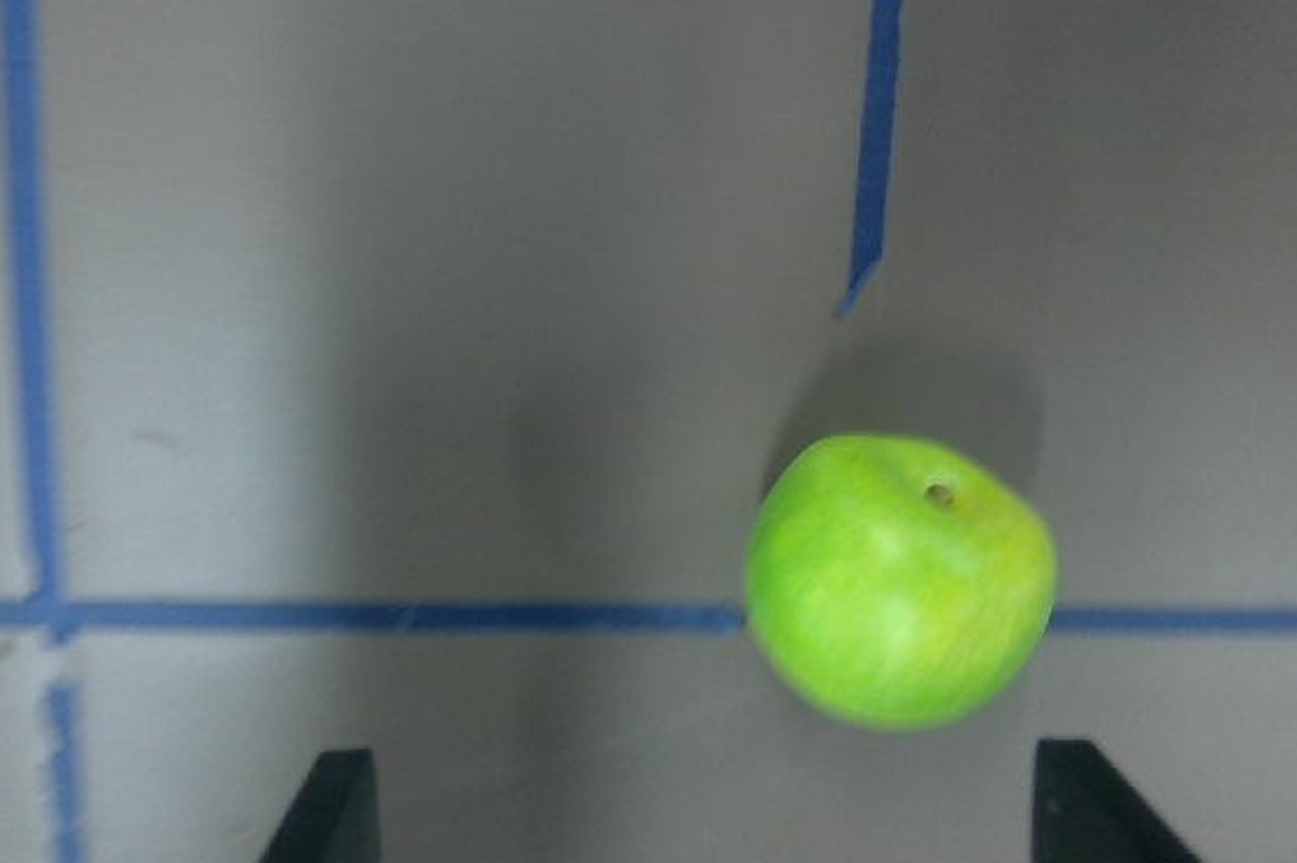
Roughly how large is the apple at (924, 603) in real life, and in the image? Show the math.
Physical span: about 8.1 cm
Edges: (765, 498), (1020, 667)
Span in the image = sqrt((1020 - 765)^2 + (667 - 498)^2) = 306 px
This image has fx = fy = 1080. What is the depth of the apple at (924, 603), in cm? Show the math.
Distance from the camera = focal length * physical span / span in the image = 1080 * 8.1 / 306 = 28.6 cm
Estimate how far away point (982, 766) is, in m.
0.36
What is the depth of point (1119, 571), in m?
0.35
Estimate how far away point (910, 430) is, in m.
0.34
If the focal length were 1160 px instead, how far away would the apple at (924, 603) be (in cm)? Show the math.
Distance from the camera = focal length * physical span / span in the image = 1160 * 8.1 / 306 = 30.7 cm
